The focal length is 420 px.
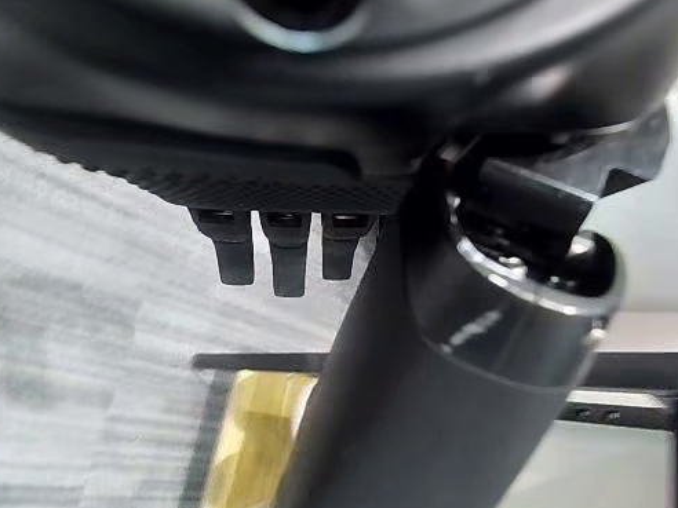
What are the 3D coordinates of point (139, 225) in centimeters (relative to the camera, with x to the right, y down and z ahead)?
(-30.3, -4.3, 63.4)

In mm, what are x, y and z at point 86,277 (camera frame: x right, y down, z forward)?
(-355, 33, 576)

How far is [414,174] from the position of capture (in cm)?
6.6

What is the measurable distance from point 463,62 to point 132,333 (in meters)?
0.66

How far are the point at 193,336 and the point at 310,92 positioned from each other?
2.211ft

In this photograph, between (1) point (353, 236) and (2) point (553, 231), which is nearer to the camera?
(2) point (553, 231)

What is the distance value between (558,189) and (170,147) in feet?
0.17

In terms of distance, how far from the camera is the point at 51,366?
534 mm

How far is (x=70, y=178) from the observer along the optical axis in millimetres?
583

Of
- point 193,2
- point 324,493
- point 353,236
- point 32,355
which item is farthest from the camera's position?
point 32,355

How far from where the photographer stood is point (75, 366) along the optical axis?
551 mm

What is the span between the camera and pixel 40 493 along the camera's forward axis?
50.4 cm

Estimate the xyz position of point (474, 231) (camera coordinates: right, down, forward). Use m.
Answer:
(0.020, -0.003, 0.061)

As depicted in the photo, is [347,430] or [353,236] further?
[353,236]

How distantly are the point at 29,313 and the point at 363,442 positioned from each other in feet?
2.04

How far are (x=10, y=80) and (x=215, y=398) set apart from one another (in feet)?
2.30

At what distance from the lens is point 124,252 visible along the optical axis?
0.61 metres

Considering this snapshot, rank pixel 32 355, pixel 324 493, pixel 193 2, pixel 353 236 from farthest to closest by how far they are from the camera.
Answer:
pixel 32 355, pixel 353 236, pixel 324 493, pixel 193 2

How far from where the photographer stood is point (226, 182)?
0.07m

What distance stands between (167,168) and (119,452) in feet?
2.14

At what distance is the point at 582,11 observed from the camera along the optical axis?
4.5 centimetres

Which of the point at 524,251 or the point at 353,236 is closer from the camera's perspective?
the point at 524,251

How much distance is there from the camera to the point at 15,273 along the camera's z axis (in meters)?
0.53
